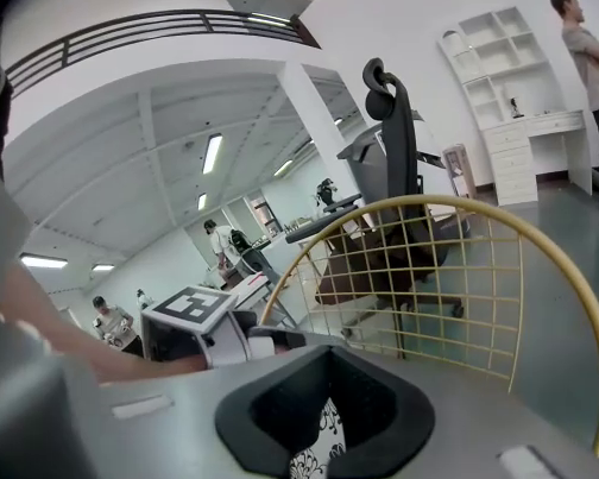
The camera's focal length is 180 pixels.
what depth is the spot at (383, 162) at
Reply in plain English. Measured from the camera, the spot at (383, 162) is 112 cm away.
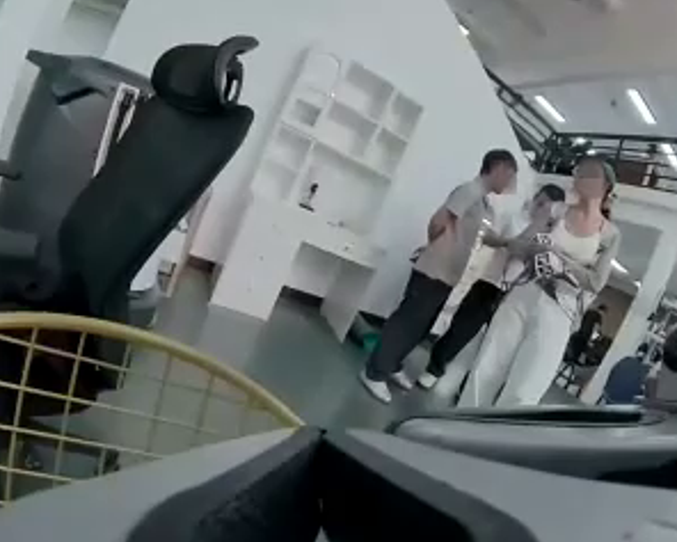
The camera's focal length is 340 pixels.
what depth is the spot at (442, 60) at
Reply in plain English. Measured from the camera, the spot at (442, 60) is 254 cm away.
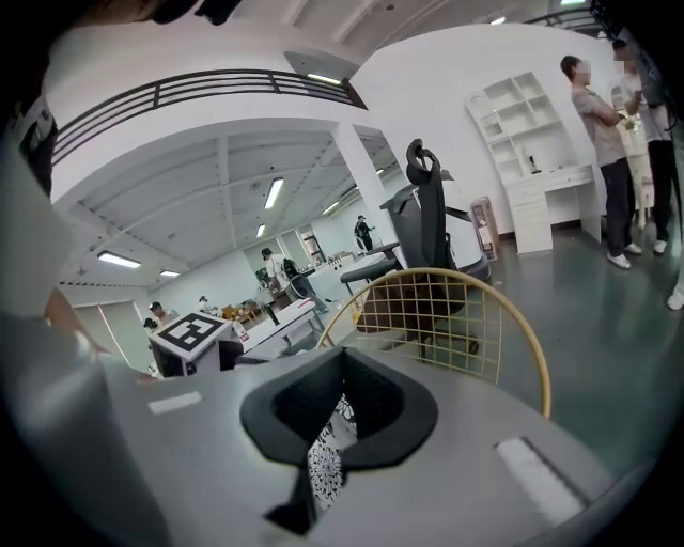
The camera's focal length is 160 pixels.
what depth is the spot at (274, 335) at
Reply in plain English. Measured from the camera, the spot at (274, 335) is 114 cm away.
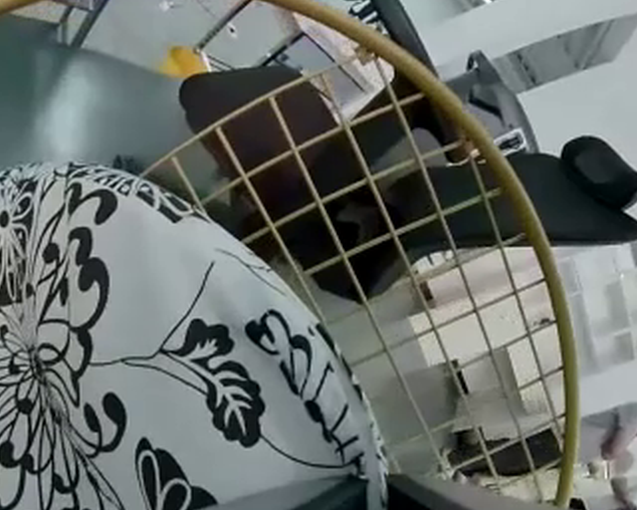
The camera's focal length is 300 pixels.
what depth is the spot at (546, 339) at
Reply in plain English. Measured from the camera, the spot at (546, 339) is 183 cm away.
